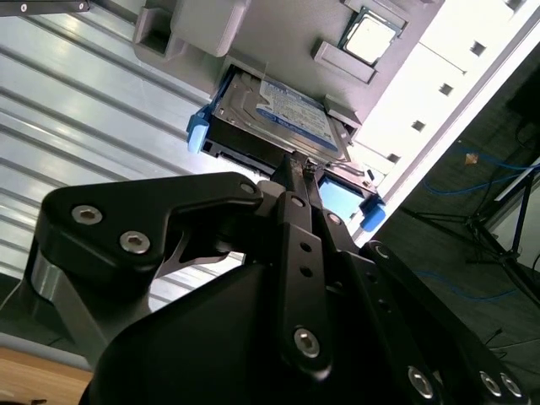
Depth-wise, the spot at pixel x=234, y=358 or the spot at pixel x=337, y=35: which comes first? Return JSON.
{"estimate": "spot at pixel x=234, y=358"}

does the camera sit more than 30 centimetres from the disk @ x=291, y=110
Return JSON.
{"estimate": false}

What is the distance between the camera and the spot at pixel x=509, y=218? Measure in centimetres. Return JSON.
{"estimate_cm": 115.0}

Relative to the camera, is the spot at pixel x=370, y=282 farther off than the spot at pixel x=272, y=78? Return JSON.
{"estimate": false}

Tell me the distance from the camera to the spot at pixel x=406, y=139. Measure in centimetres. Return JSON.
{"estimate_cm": 33.3}

